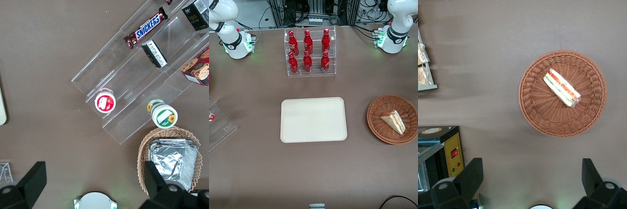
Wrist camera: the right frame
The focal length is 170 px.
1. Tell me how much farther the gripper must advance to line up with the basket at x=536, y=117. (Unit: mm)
437 millimeters from the fingertips.
